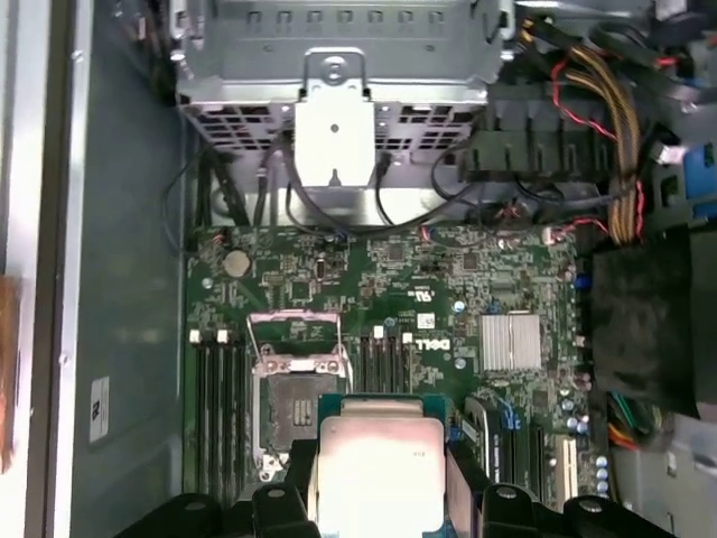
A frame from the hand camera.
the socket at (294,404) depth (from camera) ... 0.34 metres
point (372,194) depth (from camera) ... 0.36 metres
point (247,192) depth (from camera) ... 0.37 metres
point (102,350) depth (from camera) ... 0.23 metres
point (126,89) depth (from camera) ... 0.25 metres
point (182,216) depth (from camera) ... 0.34 metres
